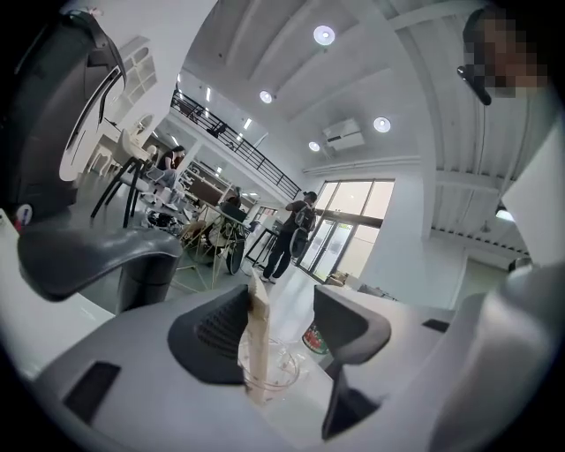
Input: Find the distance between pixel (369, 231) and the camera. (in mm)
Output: 3644 millimeters
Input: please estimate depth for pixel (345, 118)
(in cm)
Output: 382.7 centimeters
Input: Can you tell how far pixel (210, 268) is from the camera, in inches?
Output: 52.4 inches
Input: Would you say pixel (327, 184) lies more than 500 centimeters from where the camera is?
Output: yes
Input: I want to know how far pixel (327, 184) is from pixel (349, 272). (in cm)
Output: 446.1 centimeters
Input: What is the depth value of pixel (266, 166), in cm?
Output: 582.3 centimeters
